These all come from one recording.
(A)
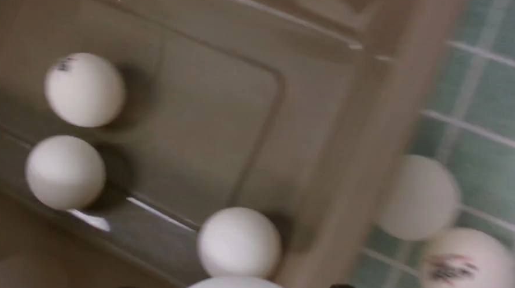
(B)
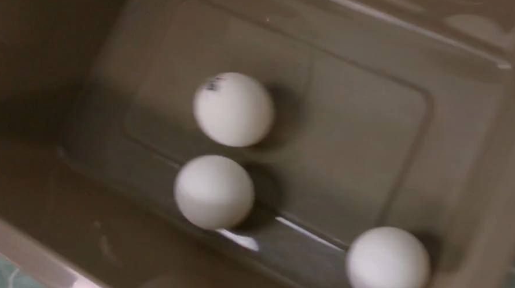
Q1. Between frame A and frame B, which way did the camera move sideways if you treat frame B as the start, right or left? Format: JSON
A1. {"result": "right"}

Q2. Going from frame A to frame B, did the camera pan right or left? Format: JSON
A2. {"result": "left"}

